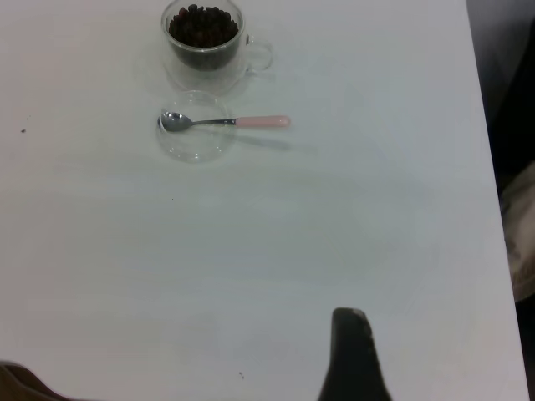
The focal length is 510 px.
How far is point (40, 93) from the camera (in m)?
0.582
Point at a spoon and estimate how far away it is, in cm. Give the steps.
Position in the image: (173, 121)
Endpoints: (159, 121), (288, 125)
Span in pixels = √((288 − 159)² + (125 − 121)²) = 129 px
Actual span ≈ 14.3 cm
Distance from the camera = focal length × actual span ÷ span in pixels = 510 × 14.3 ÷ 129 = 56.5 cm
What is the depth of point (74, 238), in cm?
49.7
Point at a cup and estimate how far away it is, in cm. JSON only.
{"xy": [211, 70], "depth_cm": 56.7}
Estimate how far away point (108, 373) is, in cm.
43.8
